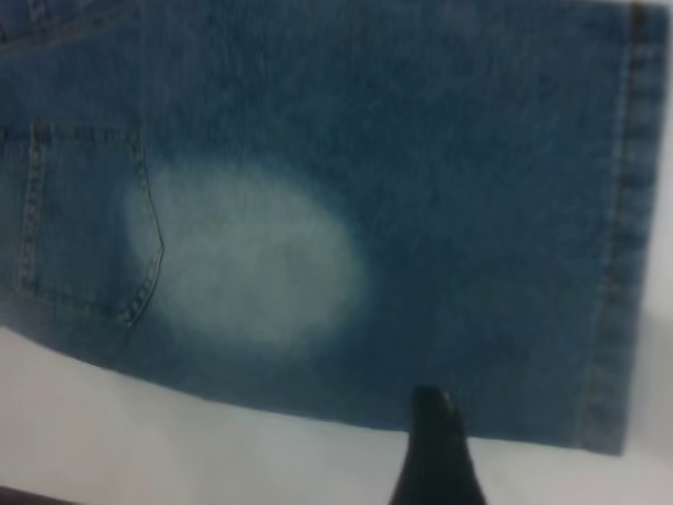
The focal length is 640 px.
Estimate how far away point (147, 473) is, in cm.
38.8
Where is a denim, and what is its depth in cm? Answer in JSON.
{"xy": [305, 207], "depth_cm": 32.8}
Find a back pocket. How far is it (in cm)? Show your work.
Location: (92, 247)
Edges: (85, 312), (102, 127)
Size in the image = √((102 - 85)² + (312 - 127)²) = 186 px
Actual size ≈ 11.7 cm
Depth = focal length · actual size / size in the image = 640 · 11.7 / 186 = 40.3 cm
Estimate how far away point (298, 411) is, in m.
0.341
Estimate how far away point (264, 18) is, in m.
0.317
